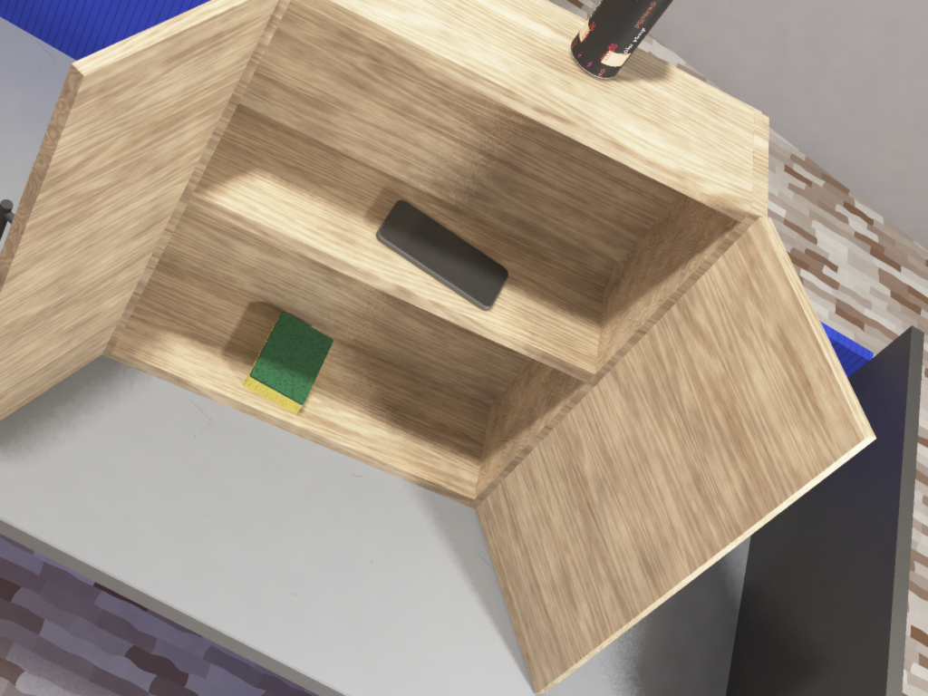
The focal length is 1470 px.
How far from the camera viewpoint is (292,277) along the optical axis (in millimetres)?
1789

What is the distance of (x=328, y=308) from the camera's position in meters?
1.82

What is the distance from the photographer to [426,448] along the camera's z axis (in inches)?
72.13

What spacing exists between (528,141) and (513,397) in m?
0.39

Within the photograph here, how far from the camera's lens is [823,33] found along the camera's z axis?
4.02m

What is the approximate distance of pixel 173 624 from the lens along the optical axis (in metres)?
2.54

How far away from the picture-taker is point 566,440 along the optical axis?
5.472 feet

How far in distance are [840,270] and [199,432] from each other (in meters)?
2.69

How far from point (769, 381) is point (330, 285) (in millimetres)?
612

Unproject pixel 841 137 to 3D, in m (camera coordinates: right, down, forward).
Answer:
(1.074, -0.600, 4.177)

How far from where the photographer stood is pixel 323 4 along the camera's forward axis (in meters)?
1.29

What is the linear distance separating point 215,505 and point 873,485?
2.589 ft

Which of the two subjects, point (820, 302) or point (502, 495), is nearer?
point (502, 495)

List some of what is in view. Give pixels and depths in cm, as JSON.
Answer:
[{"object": "sponge", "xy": [288, 362], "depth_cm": 177.1}]

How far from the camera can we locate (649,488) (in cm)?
154.4

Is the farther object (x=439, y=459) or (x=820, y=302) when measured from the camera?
(x=820, y=302)

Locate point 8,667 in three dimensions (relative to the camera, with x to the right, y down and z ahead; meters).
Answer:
(-0.736, 0.516, 2.371)

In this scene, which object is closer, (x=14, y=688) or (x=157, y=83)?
(x=157, y=83)
